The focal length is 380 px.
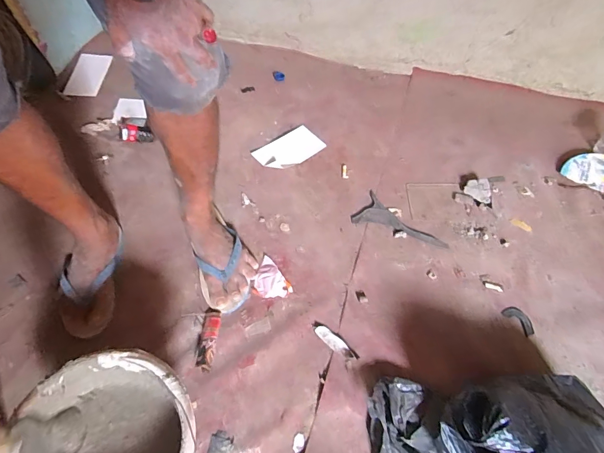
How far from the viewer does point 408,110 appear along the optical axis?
1.070 m

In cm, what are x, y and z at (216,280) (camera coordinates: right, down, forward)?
(-17.1, 10.9, 77.2)

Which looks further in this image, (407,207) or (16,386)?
(407,207)

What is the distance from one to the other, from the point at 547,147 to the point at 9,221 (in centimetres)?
132.7

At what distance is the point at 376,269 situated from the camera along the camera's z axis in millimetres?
816

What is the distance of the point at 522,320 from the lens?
74.0 cm

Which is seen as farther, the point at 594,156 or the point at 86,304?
the point at 594,156

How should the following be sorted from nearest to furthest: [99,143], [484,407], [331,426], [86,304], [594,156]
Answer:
[484,407] < [331,426] < [86,304] < [594,156] < [99,143]

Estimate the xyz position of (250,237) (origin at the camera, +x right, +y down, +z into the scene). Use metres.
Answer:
(-0.115, 0.025, 0.860)

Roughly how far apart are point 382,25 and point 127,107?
0.737 metres

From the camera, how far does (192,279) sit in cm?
82.2

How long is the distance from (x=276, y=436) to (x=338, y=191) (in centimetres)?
53.6

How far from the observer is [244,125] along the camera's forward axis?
107.6 cm

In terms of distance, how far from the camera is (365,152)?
3.262ft

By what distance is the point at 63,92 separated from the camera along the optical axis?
42.75 inches

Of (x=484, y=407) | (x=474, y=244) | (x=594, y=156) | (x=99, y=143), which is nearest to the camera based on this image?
(x=484, y=407)

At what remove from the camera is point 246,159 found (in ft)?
3.274

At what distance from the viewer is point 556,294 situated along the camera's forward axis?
764 millimetres

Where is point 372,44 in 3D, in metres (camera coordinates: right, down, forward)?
(0.198, -0.507, 1.070)

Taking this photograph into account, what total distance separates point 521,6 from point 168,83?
815mm

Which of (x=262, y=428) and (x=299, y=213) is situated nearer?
(x=262, y=428)

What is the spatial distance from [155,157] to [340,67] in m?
0.610

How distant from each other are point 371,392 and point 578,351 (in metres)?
0.386
